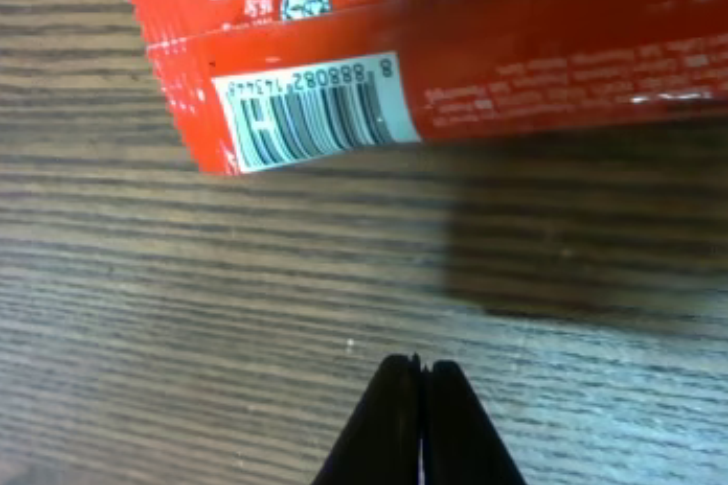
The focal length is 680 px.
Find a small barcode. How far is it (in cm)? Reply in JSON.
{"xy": [314, 111], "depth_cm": 9.8}
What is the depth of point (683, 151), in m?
0.09
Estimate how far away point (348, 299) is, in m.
0.12
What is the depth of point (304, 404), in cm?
12.8
